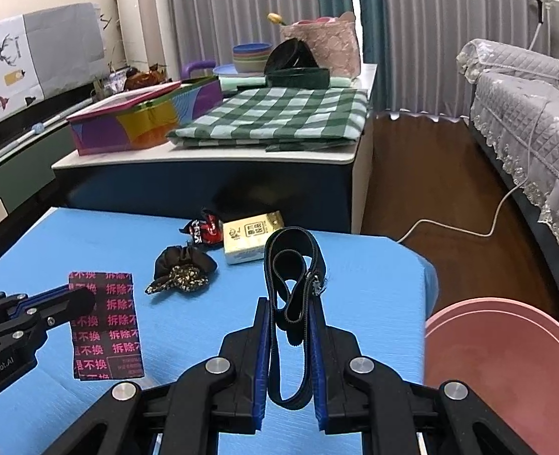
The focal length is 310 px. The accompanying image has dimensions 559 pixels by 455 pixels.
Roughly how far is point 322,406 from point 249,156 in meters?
0.324

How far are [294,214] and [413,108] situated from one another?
194.0 centimetres

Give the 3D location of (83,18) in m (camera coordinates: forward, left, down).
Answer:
(1.223, 1.166, -1.237)

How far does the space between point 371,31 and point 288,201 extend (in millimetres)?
1868

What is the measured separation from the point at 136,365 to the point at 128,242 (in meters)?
0.285

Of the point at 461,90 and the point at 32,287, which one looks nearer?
the point at 32,287

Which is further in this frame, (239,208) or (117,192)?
(117,192)

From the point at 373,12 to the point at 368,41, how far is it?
209 millimetres

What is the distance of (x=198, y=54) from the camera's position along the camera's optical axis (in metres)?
2.076

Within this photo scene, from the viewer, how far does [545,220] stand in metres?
0.559

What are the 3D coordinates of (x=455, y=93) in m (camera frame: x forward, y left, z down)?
(1.707, -1.190, -0.924)

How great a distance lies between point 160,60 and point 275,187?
1945mm

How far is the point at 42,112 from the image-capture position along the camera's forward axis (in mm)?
1188

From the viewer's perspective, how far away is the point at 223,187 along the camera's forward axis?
1.302 ft

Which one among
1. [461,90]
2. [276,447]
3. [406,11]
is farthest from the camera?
[461,90]

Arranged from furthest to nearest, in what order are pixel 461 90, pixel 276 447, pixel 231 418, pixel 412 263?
pixel 461 90 > pixel 412 263 > pixel 276 447 > pixel 231 418

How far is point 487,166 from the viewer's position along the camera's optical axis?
1.166 meters

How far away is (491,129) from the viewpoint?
1.032 metres

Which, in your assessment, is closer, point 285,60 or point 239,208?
point 239,208

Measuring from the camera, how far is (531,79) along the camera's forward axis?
3.409 ft

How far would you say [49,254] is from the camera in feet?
1.376

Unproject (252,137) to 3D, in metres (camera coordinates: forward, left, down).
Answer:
(0.367, 0.034, -0.110)

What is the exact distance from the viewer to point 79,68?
1318mm
